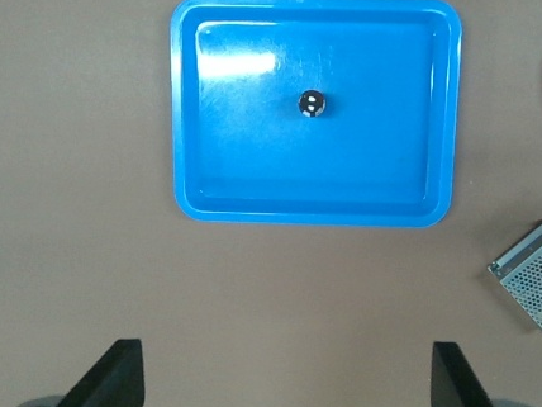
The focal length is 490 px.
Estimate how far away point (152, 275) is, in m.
0.643
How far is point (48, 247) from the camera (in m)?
0.640
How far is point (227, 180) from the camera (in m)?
0.617
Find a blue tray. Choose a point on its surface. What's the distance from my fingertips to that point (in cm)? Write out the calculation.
Where the fingertips would meet: pixel (287, 368), depth ≈ 16.4 cm
Blue tray: pixel (371, 161), depth ≈ 60.9 cm
Forward = object depth - fingertip depth = 60.9 - 16.4 = 44.5 cm
Right of the fingertips ≈ 7.7 cm
Down from the fingertips ≈ -8.9 cm
Total distance = √(forward² + right² + down²) = √(44.5² + 7.7² + (-8.9)²) = 46.0 cm
